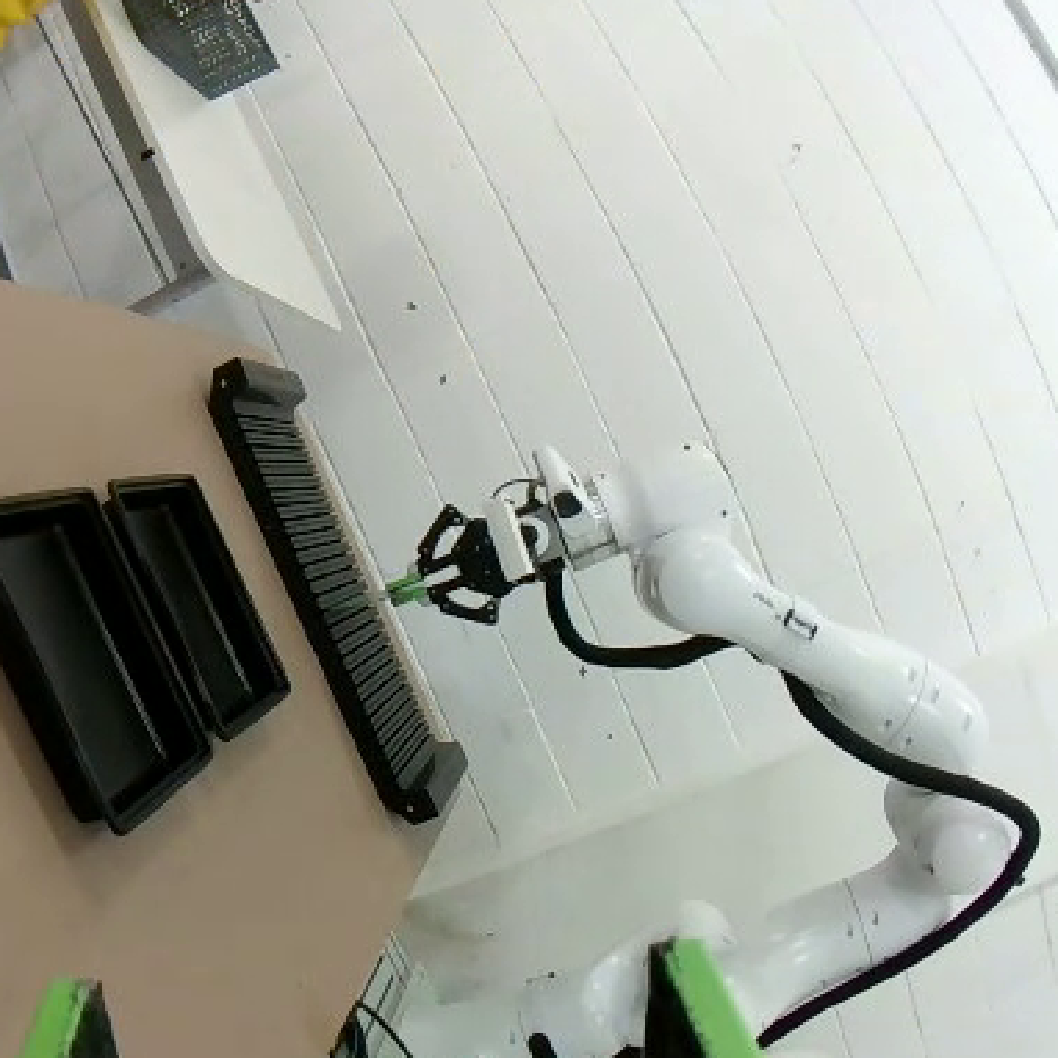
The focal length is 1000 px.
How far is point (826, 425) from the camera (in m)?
1.857
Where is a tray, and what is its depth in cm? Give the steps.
Position in the image: (84, 655)
Opposite edges: (14, 499), (154, 810)
Size in the image = sqrt((154 - 14)^2 + (810 - 499)^2) = 341 px
Real size ≈ 19.0 cm
Distance = focal length * real size / size in the image = 1000 * 19.0 / 341 = 55.7 cm
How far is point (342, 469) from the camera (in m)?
2.156
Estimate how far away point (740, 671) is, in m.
2.017
